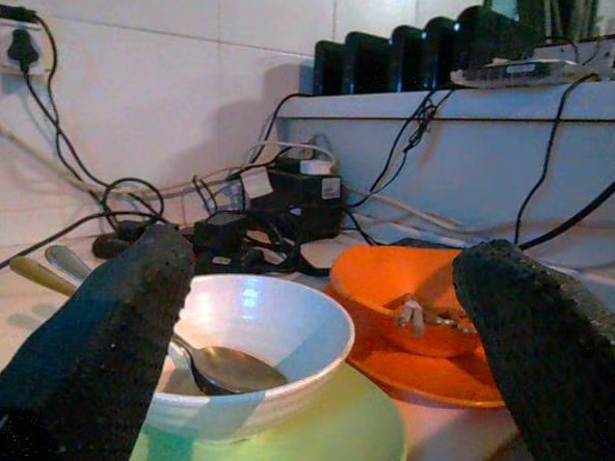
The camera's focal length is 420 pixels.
Input: How far off is the point at [105, 173] from whoever took this picture in centimetres?
Output: 65.1
Input: Say the depth of the white bowl at [247, 345]. Use centimetres.
Output: 30.5
Input: Say the depth of the point at [510, 87]. Use centimetres.
Output: 46.1
Input: Please report the distance between the lens and the point at [196, 232]. Use centimetres.
Output: 50.1
Input: How much distance separates the camera from the point at [470, 459] in centimetres?
Output: 25.1
Input: Depth estimate for the point at [417, 326], please. Use centimetres.
Output: 25.8
Input: Farther one, the point at [48, 106] or the point at [255, 300]?
Output: point at [48, 106]
